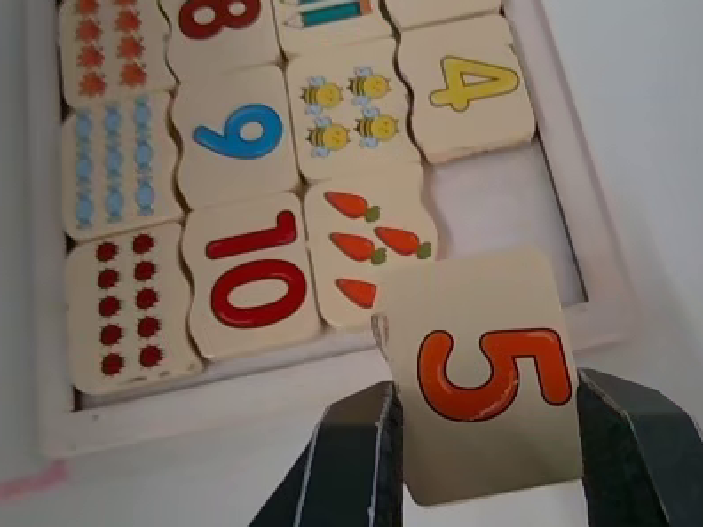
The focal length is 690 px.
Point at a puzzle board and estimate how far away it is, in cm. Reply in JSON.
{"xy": [332, 110], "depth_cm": 16.3}
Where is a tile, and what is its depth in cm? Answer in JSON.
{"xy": [245, 251], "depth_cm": 15.5}
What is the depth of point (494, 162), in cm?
15.9
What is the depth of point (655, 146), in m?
0.157
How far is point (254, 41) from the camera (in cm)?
17.0
